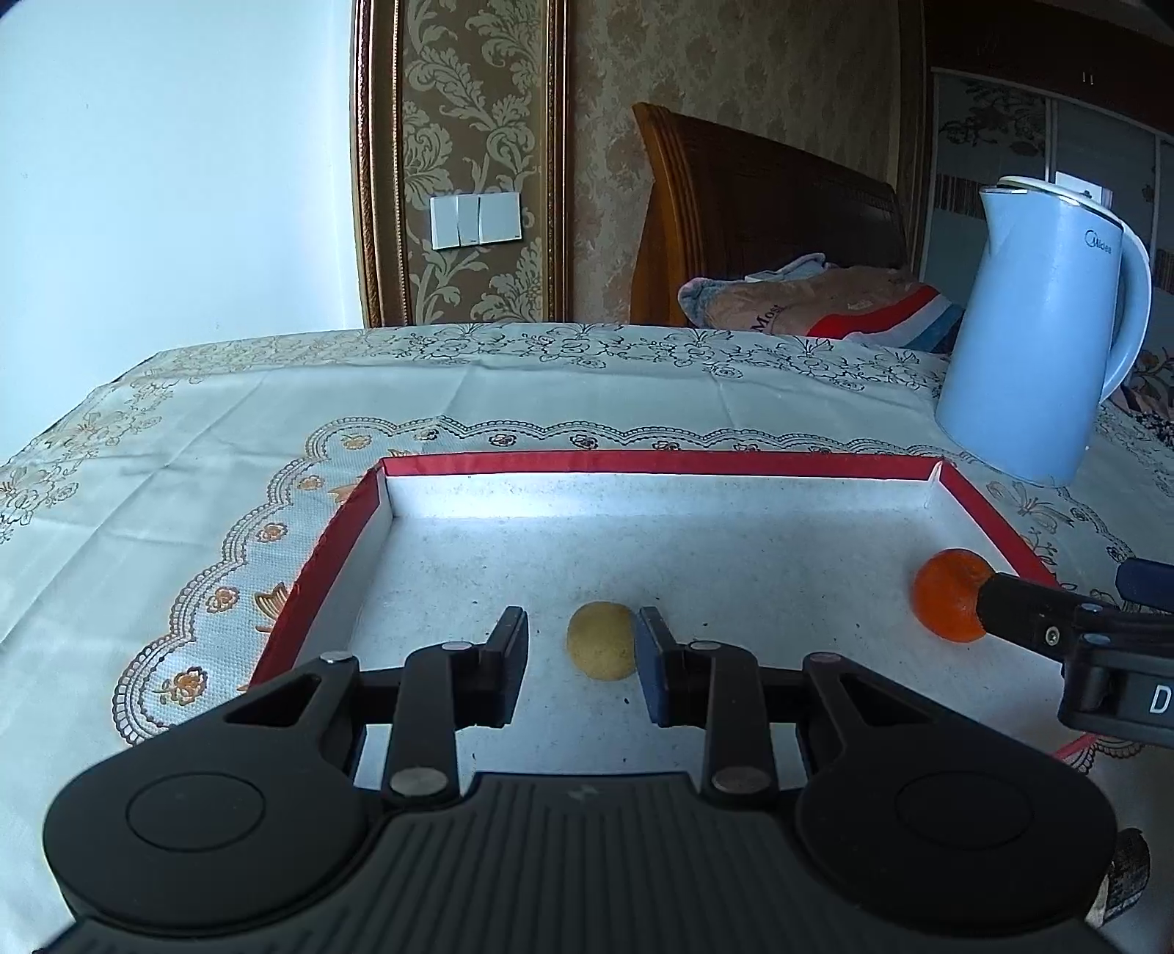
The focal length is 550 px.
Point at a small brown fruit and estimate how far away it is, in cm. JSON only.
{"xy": [602, 643], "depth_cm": 18.8}
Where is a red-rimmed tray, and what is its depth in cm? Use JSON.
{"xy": [660, 464], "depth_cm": 27.1}
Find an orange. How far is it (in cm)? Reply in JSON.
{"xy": [943, 595], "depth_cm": 19.8}
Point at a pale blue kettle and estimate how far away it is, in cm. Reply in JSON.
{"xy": [1042, 346], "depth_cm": 29.4}
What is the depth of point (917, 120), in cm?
206.5
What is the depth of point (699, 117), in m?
1.147
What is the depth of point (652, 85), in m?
1.012
